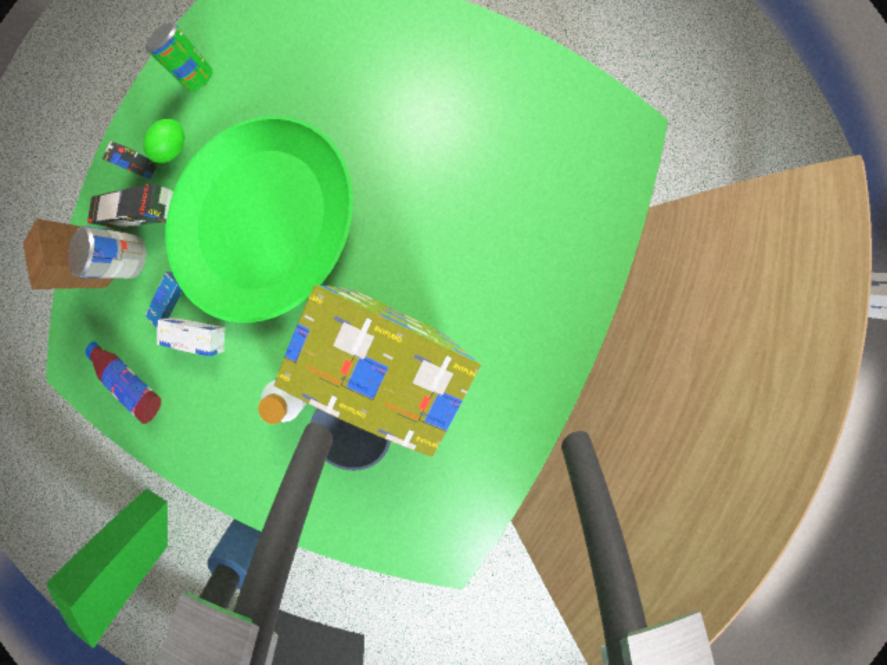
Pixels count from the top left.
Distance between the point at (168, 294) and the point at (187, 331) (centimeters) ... 7.0
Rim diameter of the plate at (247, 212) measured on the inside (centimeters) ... 26.4
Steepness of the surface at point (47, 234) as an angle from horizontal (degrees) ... 90
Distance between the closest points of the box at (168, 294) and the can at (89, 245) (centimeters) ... 5.9
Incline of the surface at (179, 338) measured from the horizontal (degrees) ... 0
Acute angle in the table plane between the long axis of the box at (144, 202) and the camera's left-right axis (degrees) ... 4
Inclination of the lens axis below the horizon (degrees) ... 80
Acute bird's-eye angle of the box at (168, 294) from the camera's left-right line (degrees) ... 52
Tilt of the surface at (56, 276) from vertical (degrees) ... 0
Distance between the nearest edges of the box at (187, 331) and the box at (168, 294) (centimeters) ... 0.8
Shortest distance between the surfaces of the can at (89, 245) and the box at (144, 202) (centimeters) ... 1.7
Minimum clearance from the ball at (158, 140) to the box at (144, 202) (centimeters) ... 4.5
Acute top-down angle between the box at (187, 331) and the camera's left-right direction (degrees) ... 10
